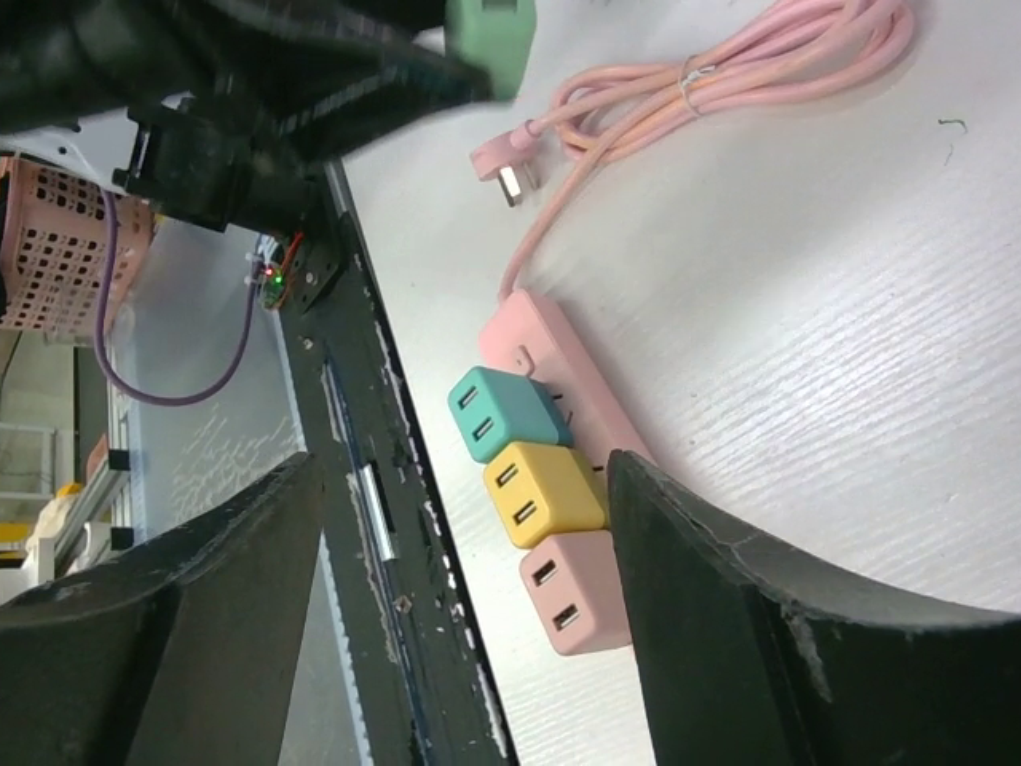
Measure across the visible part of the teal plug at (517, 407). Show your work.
Real size ~ 4.7 cm
Edges: (455, 421), (552, 400)
Size in pixels = sqrt((552 - 455)**2 + (421 - 400)**2) = 99 px
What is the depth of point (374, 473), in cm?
47.3
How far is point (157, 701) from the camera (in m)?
0.071
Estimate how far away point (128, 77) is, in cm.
24.3
